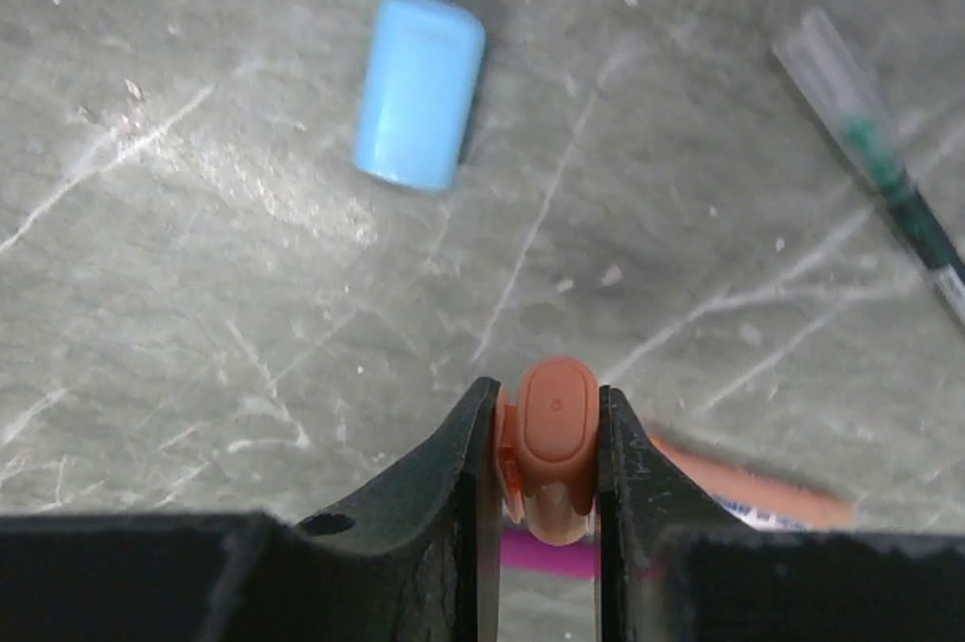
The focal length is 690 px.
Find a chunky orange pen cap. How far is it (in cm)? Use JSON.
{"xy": [545, 427], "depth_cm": 11.7}
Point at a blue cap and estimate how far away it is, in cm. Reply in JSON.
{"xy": [428, 32], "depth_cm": 14.7}
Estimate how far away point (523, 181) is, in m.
0.18
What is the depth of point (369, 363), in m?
0.20
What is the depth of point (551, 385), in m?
0.12
